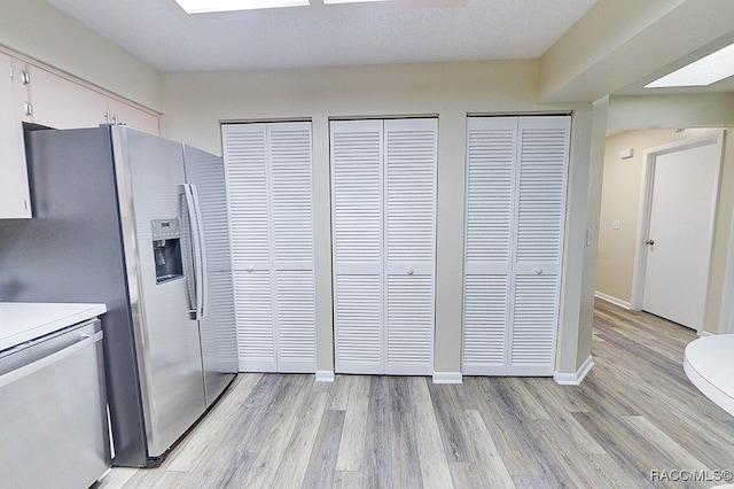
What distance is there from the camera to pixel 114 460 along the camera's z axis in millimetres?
1630

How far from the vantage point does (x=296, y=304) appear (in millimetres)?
2490

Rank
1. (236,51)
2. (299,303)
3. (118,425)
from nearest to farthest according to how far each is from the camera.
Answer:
(118,425) → (236,51) → (299,303)

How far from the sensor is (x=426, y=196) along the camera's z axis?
236cm

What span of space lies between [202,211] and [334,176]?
979 millimetres

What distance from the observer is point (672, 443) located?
177 centimetres

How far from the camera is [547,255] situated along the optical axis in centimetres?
237

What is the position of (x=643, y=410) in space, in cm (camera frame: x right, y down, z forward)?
(193, 116, 207)

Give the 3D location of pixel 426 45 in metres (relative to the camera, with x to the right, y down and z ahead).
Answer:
(0.40, -1.33, 1.99)

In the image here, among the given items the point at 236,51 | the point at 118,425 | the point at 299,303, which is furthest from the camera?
the point at 299,303

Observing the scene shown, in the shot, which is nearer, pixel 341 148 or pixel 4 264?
pixel 4 264

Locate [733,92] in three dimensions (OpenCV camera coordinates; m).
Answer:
(3.47, -1.44, 2.81)

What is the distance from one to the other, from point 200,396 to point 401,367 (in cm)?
150

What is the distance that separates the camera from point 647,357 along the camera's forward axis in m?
2.81

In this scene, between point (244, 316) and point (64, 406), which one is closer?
point (64, 406)

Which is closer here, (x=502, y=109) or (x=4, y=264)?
(x=4, y=264)

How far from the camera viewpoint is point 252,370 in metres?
2.58

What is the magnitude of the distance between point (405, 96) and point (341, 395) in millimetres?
2334

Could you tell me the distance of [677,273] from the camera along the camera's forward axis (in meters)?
3.56

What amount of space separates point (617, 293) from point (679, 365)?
6.45 ft

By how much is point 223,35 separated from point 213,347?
2.07m

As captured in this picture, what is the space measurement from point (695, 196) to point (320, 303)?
14.2ft

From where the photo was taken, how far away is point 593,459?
5.48 ft
